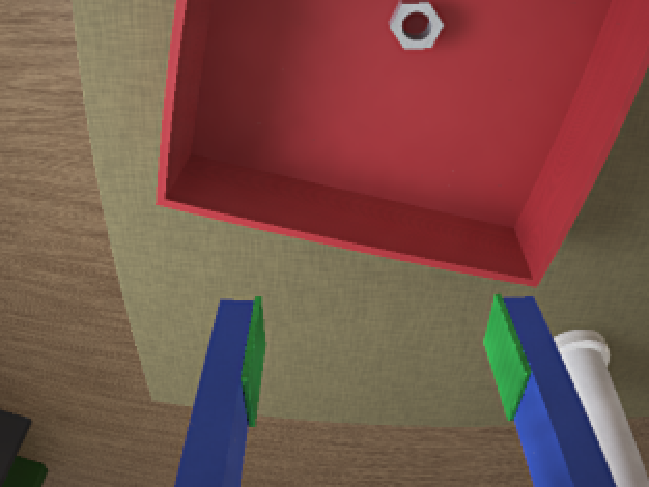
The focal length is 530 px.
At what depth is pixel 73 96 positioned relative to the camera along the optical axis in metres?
1.257

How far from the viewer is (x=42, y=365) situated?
78.36 inches

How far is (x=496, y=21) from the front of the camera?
1.133ft

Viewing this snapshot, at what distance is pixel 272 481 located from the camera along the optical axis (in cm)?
237.4

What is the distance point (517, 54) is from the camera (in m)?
0.359

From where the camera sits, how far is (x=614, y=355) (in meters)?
0.558

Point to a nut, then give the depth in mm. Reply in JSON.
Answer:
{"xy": [426, 34], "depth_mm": 346}

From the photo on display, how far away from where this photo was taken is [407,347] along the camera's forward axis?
55.5cm

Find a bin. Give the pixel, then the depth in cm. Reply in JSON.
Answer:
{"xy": [326, 59], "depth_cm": 37.2}

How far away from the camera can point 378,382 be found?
59.4cm

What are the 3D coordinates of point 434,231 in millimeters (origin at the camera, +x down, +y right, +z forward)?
(-9, 88, 421)
